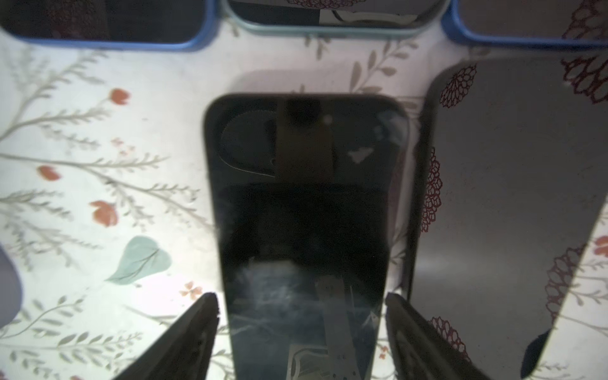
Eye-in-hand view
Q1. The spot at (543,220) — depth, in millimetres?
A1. 87 mm

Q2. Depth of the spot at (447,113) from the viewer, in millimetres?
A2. 75 mm

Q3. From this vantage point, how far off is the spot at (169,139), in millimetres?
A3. 83 mm

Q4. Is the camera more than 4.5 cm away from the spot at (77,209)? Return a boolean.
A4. true

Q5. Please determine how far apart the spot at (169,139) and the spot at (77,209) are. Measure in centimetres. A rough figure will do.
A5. 5 cm

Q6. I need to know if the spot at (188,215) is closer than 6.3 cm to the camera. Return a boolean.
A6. false

